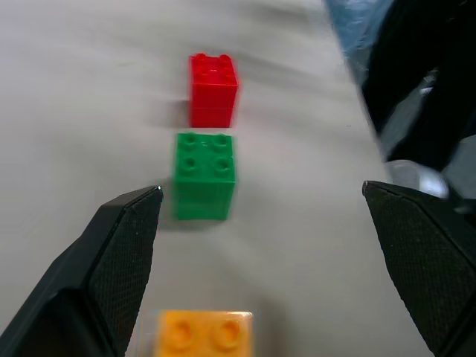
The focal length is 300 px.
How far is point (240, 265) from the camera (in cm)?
14.3
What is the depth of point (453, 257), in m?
0.061
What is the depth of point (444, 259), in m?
0.064
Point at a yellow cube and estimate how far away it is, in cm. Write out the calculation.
Location: (190, 334)
Endpoints: (159, 333), (251, 333)
Size in the image = 251 - 159 = 92 px
Actual size ≈ 3.0 cm
Distance from the camera = focal length · actual size / size in the image = 300 · 3.0 / 92 = 9.8 cm
